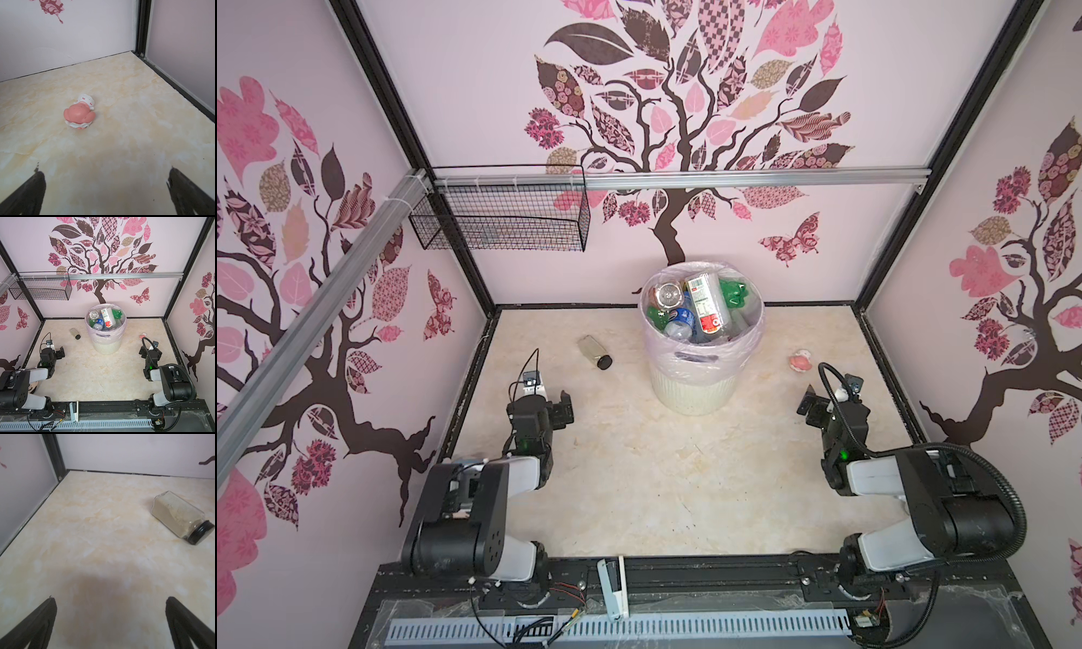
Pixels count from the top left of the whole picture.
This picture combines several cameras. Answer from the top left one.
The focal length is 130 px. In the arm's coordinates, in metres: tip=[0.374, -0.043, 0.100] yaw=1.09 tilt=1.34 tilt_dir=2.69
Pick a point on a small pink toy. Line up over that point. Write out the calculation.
Small pink toy: pixel (79, 114)
Spot straight below the gripper: (115, 212)
Error right in the picture ≈ -0.056 m
Error up in the picture ≈ 0.125 m
Picture right, in the arm's axes = (cos(yaw), sin(yaw)) = (cos(1.09), sin(1.09)) = (0.462, 0.887)
Picture up, in the arm's axes = (-sin(yaw), cos(yaw)) = (-0.887, 0.462)
Move = error right · picture right + error up · picture up = -0.056 · (0.462, 0.887) + 0.125 · (-0.887, 0.462) = (-0.137, 0.008) m
Goal = tip + move = (0.374, -0.043) + (-0.137, 0.008) = (0.237, -0.035) m
Length of the move = √((-0.137)² + 0.008²) = 0.137 m
Lined up already (within 0.02 m)? 0.137 ≥ 0.02, so no
